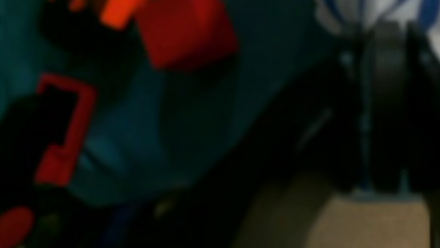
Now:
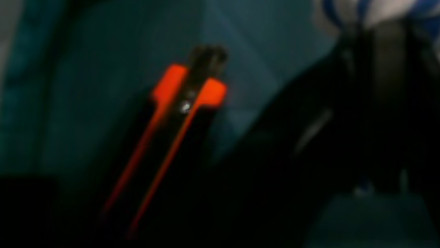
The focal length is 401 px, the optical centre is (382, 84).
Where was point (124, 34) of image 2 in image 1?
out of view
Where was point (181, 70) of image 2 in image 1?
out of view
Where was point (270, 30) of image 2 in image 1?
out of view
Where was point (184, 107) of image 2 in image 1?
out of view
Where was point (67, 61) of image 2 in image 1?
out of view
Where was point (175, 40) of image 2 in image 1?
out of view
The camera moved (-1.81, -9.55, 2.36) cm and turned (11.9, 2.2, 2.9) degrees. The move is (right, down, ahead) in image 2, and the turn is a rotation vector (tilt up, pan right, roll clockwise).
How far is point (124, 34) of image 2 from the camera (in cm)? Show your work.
Match in image 1: out of view, so can't triangulate
Estimated depth ≈ 23.0 cm
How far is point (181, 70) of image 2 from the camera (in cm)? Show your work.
Match in image 1: out of view, so can't triangulate
Estimated depth ≈ 20.5 cm
